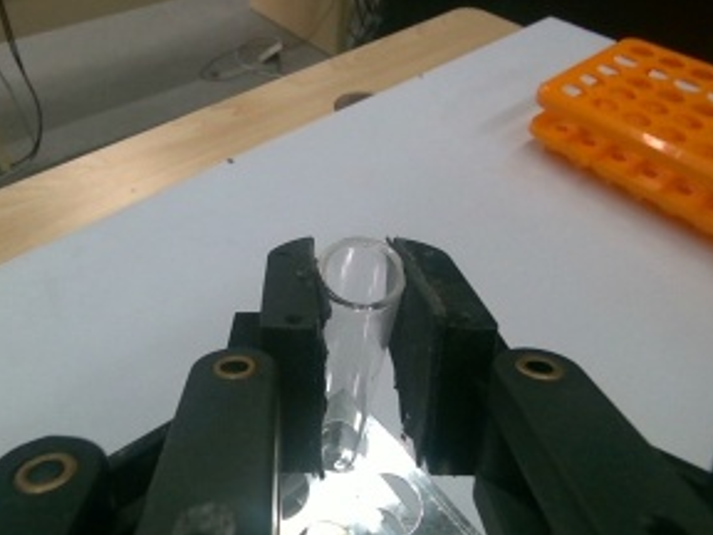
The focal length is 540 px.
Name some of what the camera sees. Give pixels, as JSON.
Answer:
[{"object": "clear test tube", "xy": [357, 340]}]

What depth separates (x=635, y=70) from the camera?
40.4cm

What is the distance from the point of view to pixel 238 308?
290 millimetres

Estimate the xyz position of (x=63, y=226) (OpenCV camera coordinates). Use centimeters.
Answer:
(-20.1, -2.8, 34.6)

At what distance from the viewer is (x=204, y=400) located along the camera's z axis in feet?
0.216

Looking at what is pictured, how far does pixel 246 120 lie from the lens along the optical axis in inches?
17.68

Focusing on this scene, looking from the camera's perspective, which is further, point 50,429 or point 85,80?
point 85,80

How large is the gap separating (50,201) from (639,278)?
38.8 centimetres

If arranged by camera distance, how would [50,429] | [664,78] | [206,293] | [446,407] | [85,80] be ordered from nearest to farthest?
[446,407] → [50,429] → [206,293] → [664,78] → [85,80]

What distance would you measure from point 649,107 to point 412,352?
1.182 feet

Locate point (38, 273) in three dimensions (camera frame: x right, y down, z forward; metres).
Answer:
(-0.186, 0.004, 0.294)

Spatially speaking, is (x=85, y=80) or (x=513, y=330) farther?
(x=85, y=80)

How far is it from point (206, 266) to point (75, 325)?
0.259 ft

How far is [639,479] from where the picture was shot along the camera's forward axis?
5.8cm

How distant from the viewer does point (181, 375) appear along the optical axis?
0.845 feet

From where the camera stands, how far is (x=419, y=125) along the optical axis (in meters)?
0.425

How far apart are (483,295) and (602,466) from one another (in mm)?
256

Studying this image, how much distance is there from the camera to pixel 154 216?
13.14 inches
